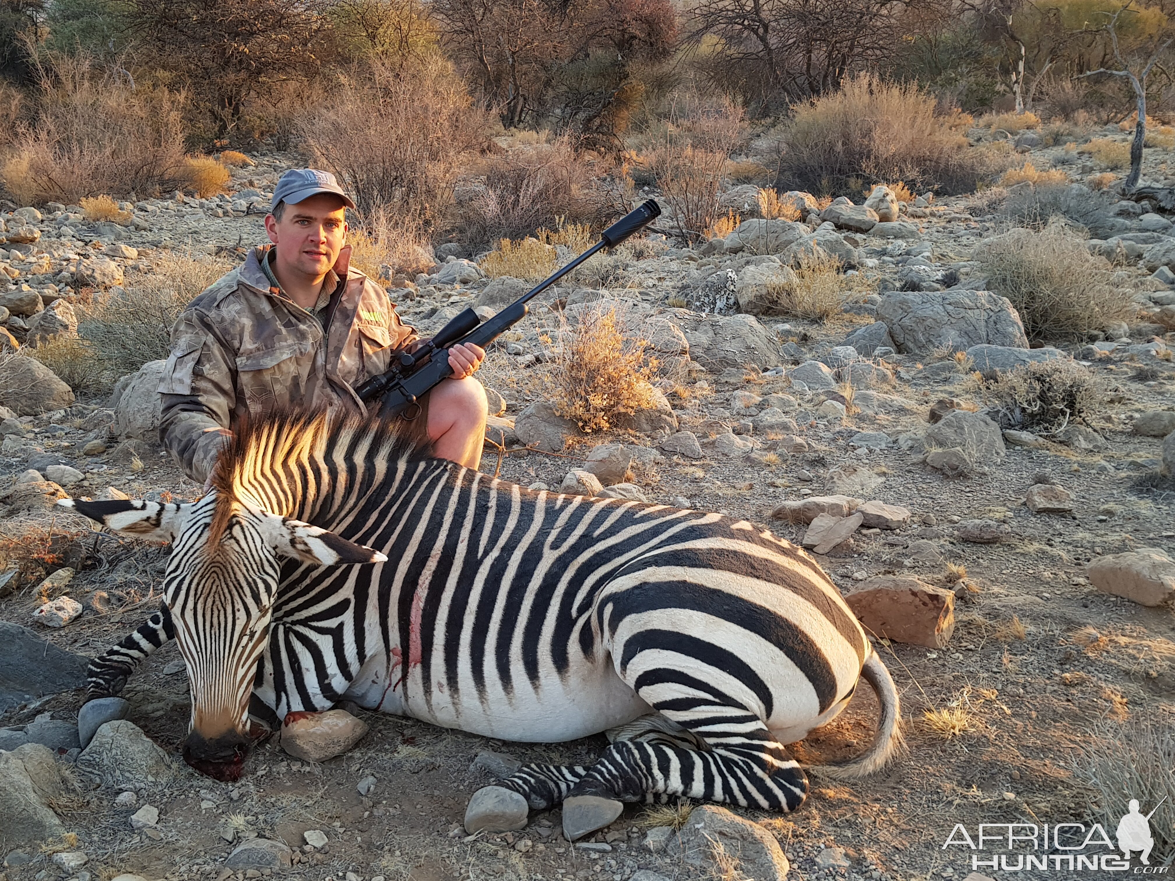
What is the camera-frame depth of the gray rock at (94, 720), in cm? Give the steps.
Opposite edges: (78, 740), (128, 702)
Real size across the view ≈ 22.3 cm
Size in pixels = √((128 - 78)² + (740 - 702)²) = 63 px
Focal length ≈ 870 px
Depth = focal length × real size / size in pixels = 870 × 22.3 / 63 = 308.0 cm
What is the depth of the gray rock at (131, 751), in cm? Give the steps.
Opposite edges: (96, 732), (163, 785)
Real size across the view ≈ 28.8 cm
Size in pixels = √((163 - 96)² + (785 - 732)²) = 85 px
Depth = focal length × real size / size in pixels = 870 × 28.8 / 85 = 294.8 cm
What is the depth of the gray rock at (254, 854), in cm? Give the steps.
Opposite edges: (225, 861), (290, 861)
Real size across the view ≈ 19.3 cm
Size in pixels = 290 - 225 = 65 px
Depth = focal length × real size / size in pixels = 870 × 19.3 / 65 = 258.3 cm
